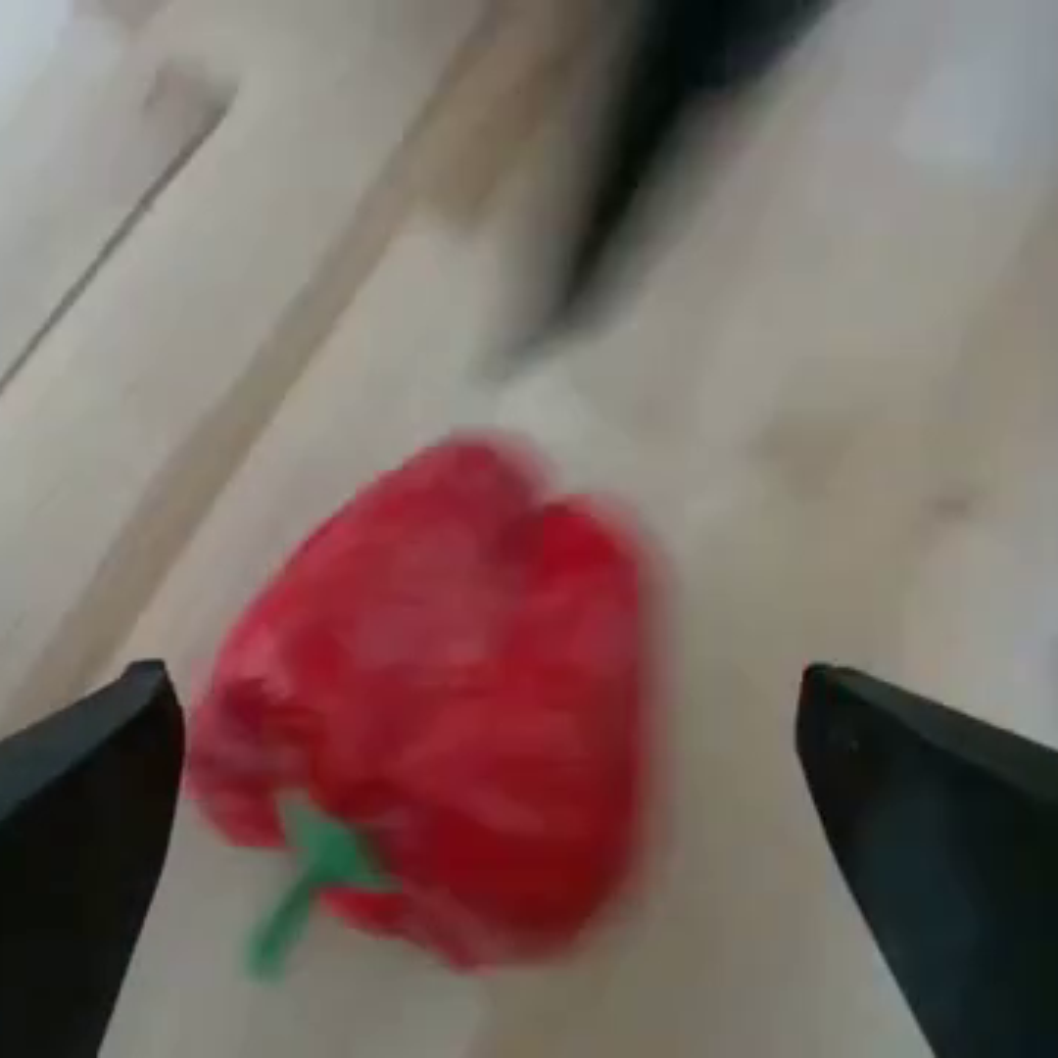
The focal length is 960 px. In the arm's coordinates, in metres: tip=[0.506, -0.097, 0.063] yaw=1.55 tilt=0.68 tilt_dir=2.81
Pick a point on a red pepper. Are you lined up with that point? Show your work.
Red pepper: at (418, 718)
Spot straight below the gripper: (485, 710)
Gap right in the picture: about -0.007 m
Gap up in the picture: about -0.001 m
Picture right, in the arm's axes = (cos(yaw), sin(yaw)) = (cos(1.55), sin(1.55)) = (0.021, 1.000)
Picture up, in the arm's axes = (-sin(yaw), cos(yaw)) = (-1.000, 0.021)
Move = gap right * picture right + gap up * picture up = -0.007 * (0.021, 1.000) + (-0.001) * (-1.000, 0.021) = (0.001, -0.007) m
Target = tip + move = (0.506, -0.097) + (0.001, -0.007) = (0.507, -0.104) m
Distance to move = sqrt(0.001^2 + (-0.007)^2) = 0.007 m
Lined up (within 0.02 m)? 0.007 < 0.02, so yes
